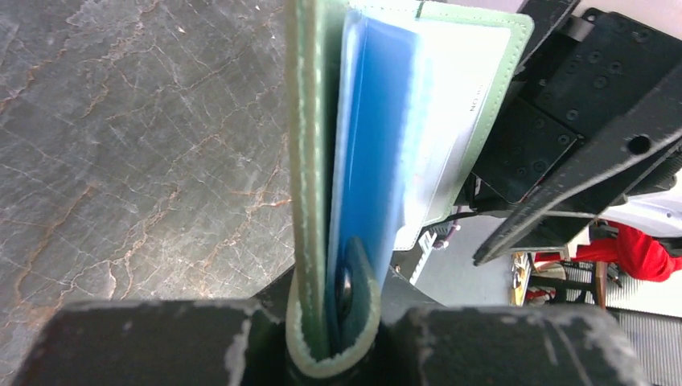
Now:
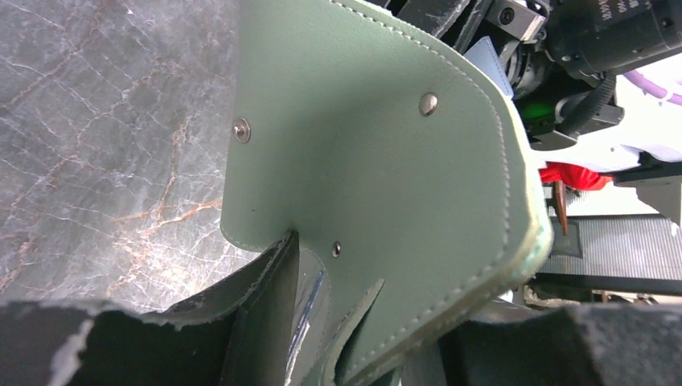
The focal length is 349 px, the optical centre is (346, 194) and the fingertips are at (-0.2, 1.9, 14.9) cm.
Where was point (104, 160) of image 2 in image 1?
[235, 143]
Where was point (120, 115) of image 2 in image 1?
[251, 111]
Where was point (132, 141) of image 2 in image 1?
[255, 133]
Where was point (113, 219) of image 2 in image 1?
[231, 191]
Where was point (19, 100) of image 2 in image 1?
[195, 86]
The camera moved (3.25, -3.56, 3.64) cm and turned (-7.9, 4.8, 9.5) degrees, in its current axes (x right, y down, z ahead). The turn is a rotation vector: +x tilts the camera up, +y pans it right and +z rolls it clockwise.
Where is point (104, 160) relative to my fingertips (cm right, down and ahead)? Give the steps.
In image 1: (235, 143)
Lens distortion: small
With the camera's turn undone = (235, 143) rotated by (7.9, -4.8, -9.5) degrees = (187, 113)
Parallax in x = 187 - 104 = 83 px
Pixels from centre = 187 - 346 = -159 px
Depth = (focal length * move right - pixels from centre * move ahead) / parallax = (349 * 3.25 - (-159) * 3.64) / 83 = (1134.25 - (-578.76)) / 83 = 1713.01 / 83 = 20.6 cm
Right of the camera ~ -14.5 cm
Down from the camera ~ -2.0 cm
From the fingertips = (right, down, depth) - fingertips = (-14.5, -2.0, 20.6) - (-0.2, 1.9, 14.9) = (-14.3, -3.9, 5.7) cm
Between the fingers? no
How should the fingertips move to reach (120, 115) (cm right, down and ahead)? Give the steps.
In image 1: (251, 111)
Lens distortion: small
With the camera's turn undone = (251, 111) rotated by (7.9, -4.8, -9.5) degrees = (197, 76)
Parallax in x = 197 - 120 = 77 px
Pixels from centre = 197 - 346 = -149 px
Depth = (focal length * move right - pixels from centre * move ahead) / parallax = (349 * 3.25 - (-149) * 3.64) / 77 = (1134.25 - (-542.36)) / 77 = 1676.61 / 77 = 21.8 cm
Right of the camera ~ -14.4 cm
Down from the camera ~ -5.0 cm
From the fingertips = (right, down, depth) - fingertips = (-14.4, -5.0, 21.8) - (-0.2, 1.9, 14.9) = (-14.2, -6.9, 6.9) cm
Between the fingers? no
